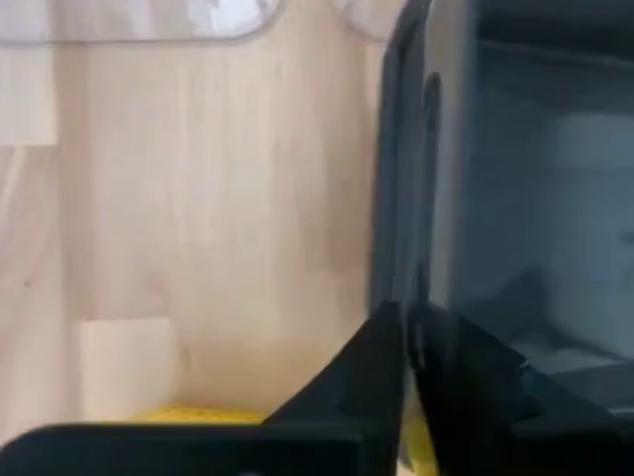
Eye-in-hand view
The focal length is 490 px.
Is the spot at pixel column 201, row 228 nearer than 40 centimetres to the camera or not? Answer: Yes
Is the spot at pixel column 71, row 77 nearer than 9 centimetres to the camera or not? Answer: No
Is the spot at pixel column 142, row 411 nearer than 9 centimetres to the camera or not? Answer: No
Is the spot at pixel column 321, row 305 nearer than 34 centimetres to the camera or not? Answer: Yes
Is the spot at pixel column 149, row 107 nearer than 9.3 centimetres to the camera or not? Answer: No
Is the spot at pixel column 383, row 317 nearer than 21 centimetres to the camera or not? Answer: Yes
For this image, is the spot at pixel column 268, row 140 less than 51 centimetres away from the camera? Answer: Yes
